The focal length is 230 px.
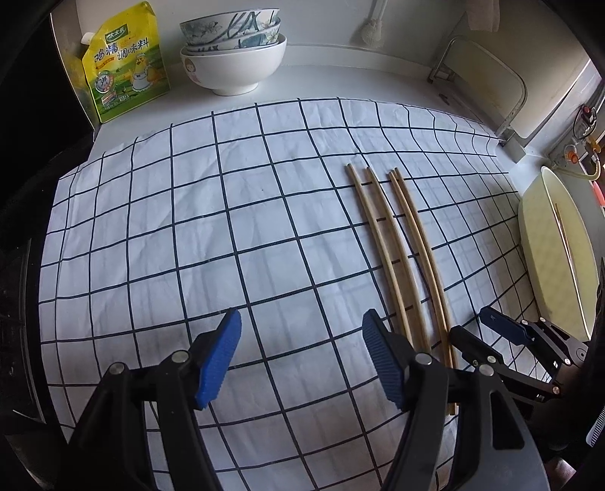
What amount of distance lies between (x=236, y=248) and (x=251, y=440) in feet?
0.462

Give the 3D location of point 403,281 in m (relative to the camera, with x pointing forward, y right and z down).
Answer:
(0.172, 0.081, 0.023)

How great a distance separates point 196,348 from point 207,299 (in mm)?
74

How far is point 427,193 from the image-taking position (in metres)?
0.214

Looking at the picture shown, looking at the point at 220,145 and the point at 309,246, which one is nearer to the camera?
the point at 309,246

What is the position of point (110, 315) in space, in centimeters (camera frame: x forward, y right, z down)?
(13.2, -15.3, 4.9)

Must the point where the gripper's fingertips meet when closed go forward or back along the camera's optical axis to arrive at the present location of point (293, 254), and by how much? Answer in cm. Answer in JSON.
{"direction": "forward", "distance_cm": 4.0}

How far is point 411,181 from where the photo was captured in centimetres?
21.7

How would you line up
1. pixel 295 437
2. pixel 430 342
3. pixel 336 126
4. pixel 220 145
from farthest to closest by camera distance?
pixel 336 126
pixel 220 145
pixel 430 342
pixel 295 437

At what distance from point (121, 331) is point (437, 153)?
15.27 inches

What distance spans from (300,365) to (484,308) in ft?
0.568

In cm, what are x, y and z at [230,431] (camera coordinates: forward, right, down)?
(11.7, -4.9, 12.1)

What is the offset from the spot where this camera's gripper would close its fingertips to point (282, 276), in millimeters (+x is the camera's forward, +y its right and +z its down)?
(33, -13, -18)

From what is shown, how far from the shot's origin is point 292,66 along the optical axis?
0.299 meters

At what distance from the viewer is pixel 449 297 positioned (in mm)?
174

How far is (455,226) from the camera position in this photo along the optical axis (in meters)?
0.204

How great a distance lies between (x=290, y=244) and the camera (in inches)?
6.81

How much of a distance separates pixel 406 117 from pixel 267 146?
18.6cm

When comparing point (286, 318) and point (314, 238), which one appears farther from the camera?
point (314, 238)

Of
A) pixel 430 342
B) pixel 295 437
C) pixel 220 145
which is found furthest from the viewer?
pixel 220 145

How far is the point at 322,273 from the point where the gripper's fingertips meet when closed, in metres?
0.045

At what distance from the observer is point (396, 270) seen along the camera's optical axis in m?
0.175

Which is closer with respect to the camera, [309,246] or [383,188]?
[309,246]

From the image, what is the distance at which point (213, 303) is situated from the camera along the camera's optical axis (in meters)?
0.150

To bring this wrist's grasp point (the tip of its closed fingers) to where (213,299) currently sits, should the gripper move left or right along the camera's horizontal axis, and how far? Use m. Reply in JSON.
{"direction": "left", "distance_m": 0.062}

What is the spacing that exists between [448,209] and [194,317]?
0.259 m

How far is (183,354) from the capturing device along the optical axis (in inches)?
2.89
